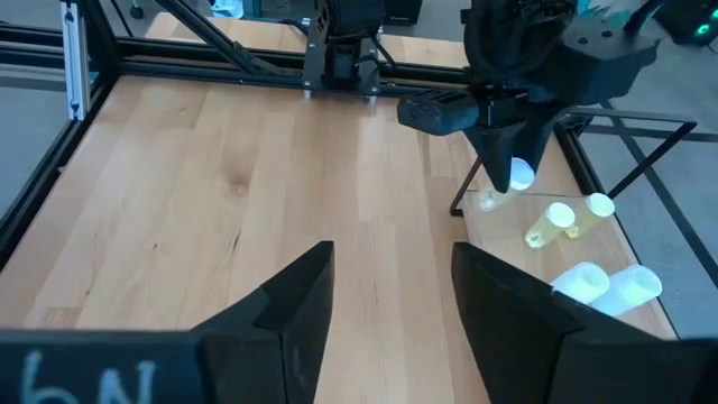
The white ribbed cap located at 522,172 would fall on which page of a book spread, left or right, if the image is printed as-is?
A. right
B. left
A
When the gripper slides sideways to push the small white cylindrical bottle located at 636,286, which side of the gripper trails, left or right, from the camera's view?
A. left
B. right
A
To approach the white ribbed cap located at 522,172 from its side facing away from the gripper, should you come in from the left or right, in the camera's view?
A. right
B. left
A
